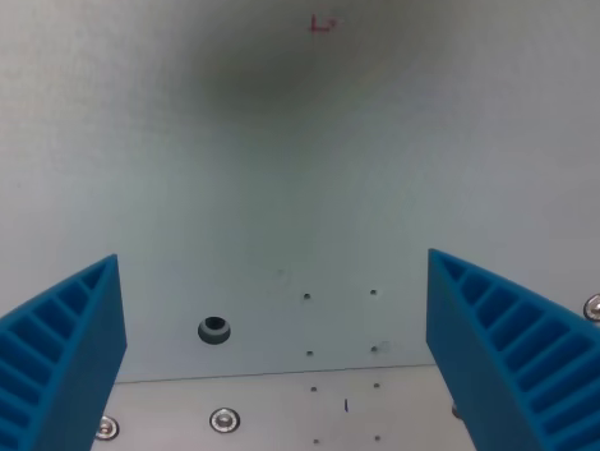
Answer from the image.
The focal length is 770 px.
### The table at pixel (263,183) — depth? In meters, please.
0.308 meters

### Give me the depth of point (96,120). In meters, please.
0.292 meters

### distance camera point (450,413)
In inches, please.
14.2 inches

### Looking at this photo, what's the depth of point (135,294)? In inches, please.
12.9 inches

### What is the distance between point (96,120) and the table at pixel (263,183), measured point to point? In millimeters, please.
69 millimeters

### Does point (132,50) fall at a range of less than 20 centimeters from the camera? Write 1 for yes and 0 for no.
0

